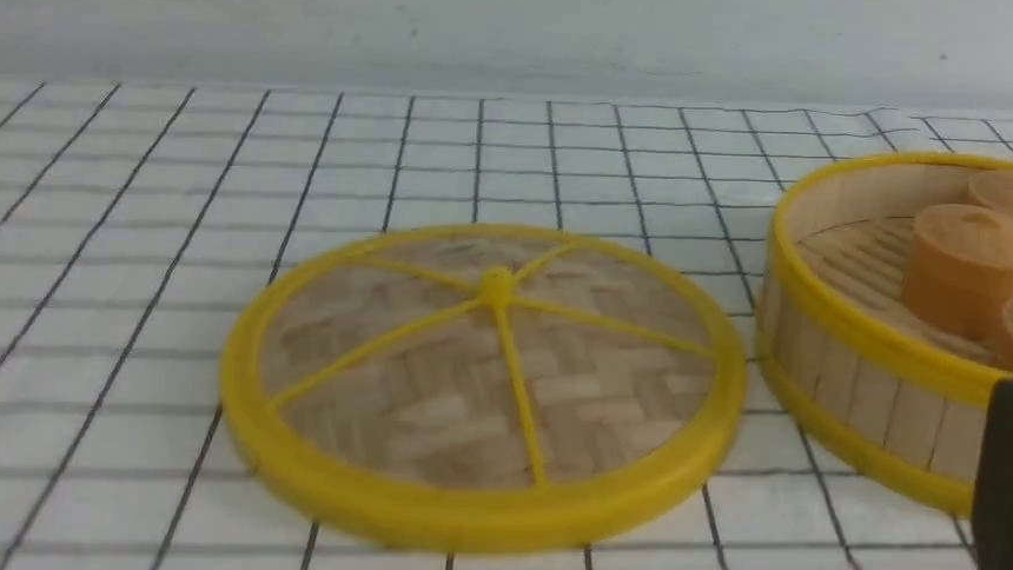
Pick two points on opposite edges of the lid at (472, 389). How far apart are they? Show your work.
Real span ≈ 21.4 cm
Opposite edges: (222, 389), (746, 389)
Span in the image = 746 - 222 = 524 px
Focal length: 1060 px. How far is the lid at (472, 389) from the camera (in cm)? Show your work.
Depth = focal length · real span / span in the image = 1060 · 21.4 / 524 = 43.3 cm
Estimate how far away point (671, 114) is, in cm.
77.9
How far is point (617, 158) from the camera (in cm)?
69.7
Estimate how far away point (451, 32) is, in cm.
78.6
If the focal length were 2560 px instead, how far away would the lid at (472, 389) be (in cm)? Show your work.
Depth = focal length · real span / span in the image = 2560 · 21.4 / 524 = 104.5 cm
